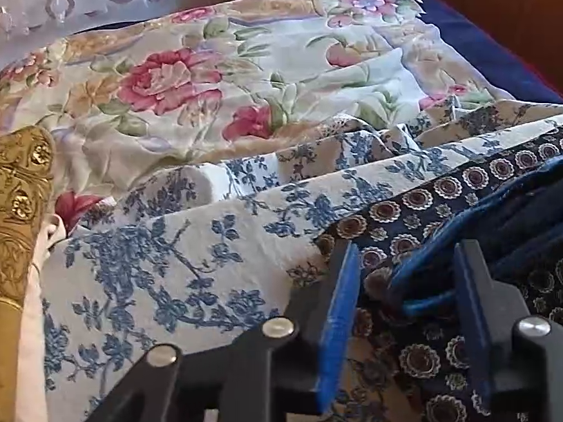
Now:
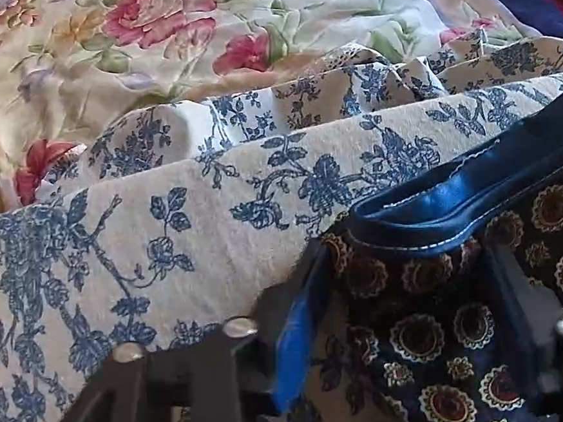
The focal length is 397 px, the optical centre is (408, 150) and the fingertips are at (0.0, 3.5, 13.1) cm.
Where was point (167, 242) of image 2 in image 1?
[224, 246]
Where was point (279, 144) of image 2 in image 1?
[292, 189]
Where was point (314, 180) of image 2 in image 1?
[314, 209]
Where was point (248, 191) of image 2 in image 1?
[274, 216]
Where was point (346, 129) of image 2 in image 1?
[334, 179]
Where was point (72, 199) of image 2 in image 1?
[153, 222]
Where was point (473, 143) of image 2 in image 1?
[413, 185]
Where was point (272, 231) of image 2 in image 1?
[289, 238]
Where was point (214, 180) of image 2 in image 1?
[253, 210]
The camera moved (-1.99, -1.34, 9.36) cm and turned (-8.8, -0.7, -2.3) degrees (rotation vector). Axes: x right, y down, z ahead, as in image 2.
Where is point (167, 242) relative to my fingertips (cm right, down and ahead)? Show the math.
Same point in image 1: (224, 246)
Lens distortion: noticeable, but triangulation still works here
Corrected for the turn = (224, 246) rotated by (8.8, 0.7, 2.3) degrees = (232, 176)
Shift in y = 176 − 242 = -66 px
Pixels from centre = 176 − 150 = 26 px
Depth = (focal length × move down − pixels from centre × move ahead) / shift = (397 × (-1.34) − 26 × 9.36) / (-66) = (-531.98 − 243.36) / (-66) = -775.34 / (-66) = 11.7 cm
Right of the camera ≈ -8.4 cm
Down from the camera ≈ 3.2 cm
From the fingertips = (right, down, depth) − fingertips = (-8.4, 3.2, 11.7) − (0.0, 3.5, 13.1) = (-8.4, -0.3, -1.4) cm
Is that point where the fingertips would close? no
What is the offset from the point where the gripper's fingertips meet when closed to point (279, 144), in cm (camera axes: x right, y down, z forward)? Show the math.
Same point in image 1: (292, 189)
Lens distortion: too large to triangulate
Depth ≈ 15.0 cm
Right of the camera ≈ -5.1 cm
Down from the camera ≈ -0.2 cm
From the fingertips = (right, down, depth) − fingertips = (-5.1, -0.2, 15.0) − (0.0, 3.5, 13.1) = (-5.1, -3.7, 1.9) cm
Is that point where the fingertips would close? no
